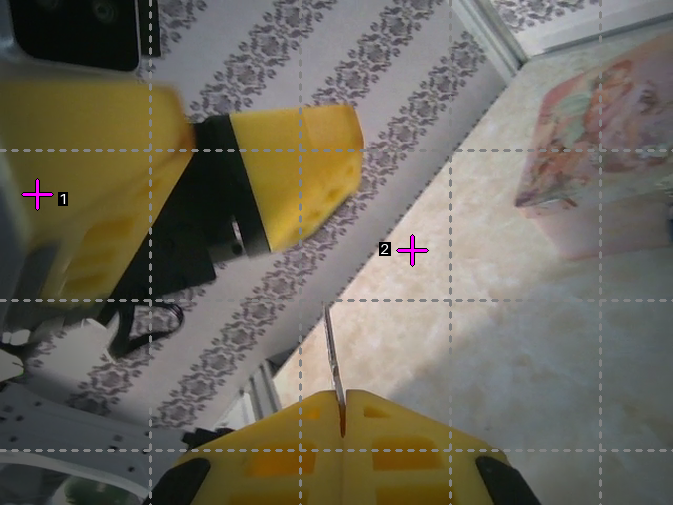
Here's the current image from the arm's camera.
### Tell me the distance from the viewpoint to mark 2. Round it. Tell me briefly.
Judging by eye, mark 2 is 63 cm from the camera.

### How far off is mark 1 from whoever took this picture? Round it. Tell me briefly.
Mark 1 appears at a camera distance of 8 cm.

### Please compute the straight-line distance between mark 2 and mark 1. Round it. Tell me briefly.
The Euclidean distance from mark 2 to mark 1 measures 58 cm.

